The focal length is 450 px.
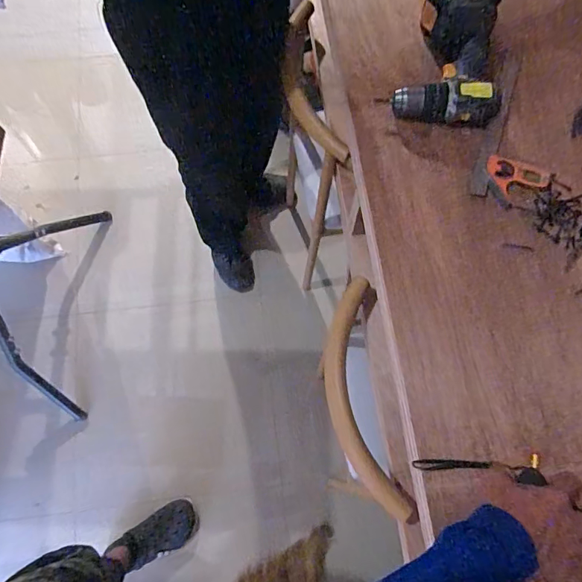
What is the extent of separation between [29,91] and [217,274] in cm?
124.1

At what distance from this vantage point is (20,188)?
1.583 metres

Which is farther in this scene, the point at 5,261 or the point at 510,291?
the point at 5,261

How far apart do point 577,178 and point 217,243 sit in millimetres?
1049

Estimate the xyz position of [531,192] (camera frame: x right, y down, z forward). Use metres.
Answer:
(0.361, -0.145, 0.695)

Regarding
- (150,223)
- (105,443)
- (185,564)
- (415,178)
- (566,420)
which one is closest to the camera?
(566,420)

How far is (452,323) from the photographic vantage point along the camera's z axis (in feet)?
2.174

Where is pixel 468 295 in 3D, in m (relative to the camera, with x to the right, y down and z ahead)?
(0.262, 0.009, 0.669)

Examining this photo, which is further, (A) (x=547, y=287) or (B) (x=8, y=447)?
(B) (x=8, y=447)

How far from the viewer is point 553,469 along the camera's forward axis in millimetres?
533

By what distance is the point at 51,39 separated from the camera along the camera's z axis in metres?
1.922

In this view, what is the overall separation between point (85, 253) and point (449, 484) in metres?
1.371

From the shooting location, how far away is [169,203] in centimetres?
165.8

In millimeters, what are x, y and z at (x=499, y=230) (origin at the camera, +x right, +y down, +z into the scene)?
(311, -87, 685)

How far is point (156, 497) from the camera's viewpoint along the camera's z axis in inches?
52.00

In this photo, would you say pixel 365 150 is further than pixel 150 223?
No

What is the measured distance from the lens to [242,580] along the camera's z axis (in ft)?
3.951

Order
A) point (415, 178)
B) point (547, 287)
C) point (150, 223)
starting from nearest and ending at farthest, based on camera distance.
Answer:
point (547, 287)
point (415, 178)
point (150, 223)

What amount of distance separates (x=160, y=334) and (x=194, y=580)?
0.743 m

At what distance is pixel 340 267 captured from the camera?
1.501 m

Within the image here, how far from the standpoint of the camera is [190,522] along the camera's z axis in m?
1.185

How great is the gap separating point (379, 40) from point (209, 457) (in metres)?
1.195

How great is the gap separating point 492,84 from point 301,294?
92.0 cm
